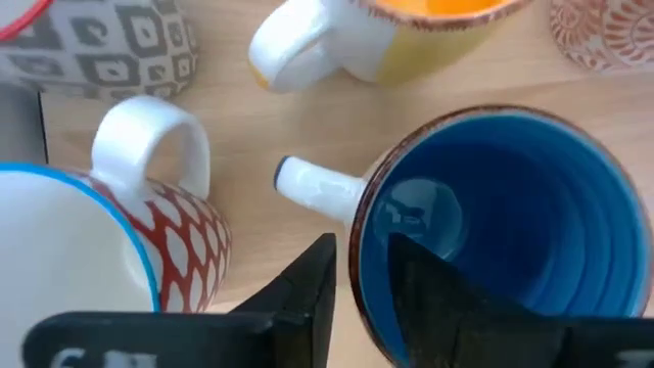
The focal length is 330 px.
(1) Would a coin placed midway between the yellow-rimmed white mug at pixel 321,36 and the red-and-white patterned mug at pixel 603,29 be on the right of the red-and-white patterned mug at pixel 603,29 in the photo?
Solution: no
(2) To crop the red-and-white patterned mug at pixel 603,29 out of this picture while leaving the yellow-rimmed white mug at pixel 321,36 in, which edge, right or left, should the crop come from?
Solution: right
